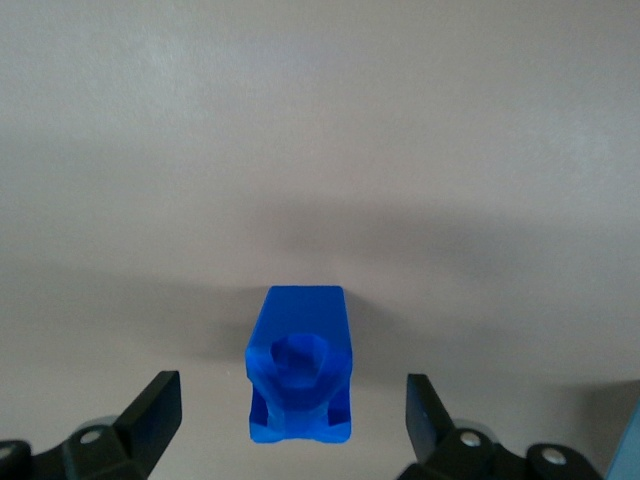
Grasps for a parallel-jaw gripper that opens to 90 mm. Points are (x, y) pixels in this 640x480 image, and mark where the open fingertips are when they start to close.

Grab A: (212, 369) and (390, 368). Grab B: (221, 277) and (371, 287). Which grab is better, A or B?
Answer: A

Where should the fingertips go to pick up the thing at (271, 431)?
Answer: [[232, 372], [373, 366]]

